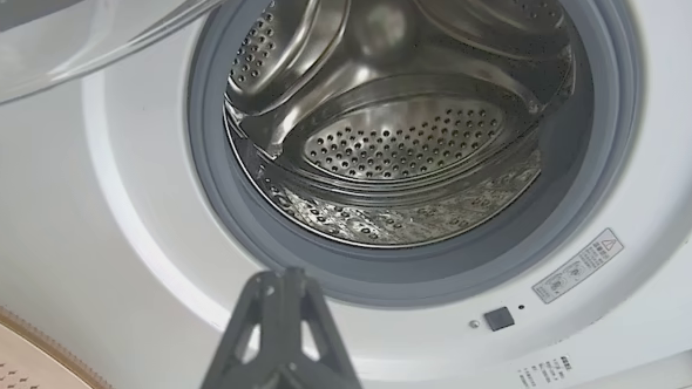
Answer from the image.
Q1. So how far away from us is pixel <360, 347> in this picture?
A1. 56.7 cm

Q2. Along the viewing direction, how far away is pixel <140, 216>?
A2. 50.5 cm

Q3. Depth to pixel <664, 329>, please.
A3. 52.3 cm

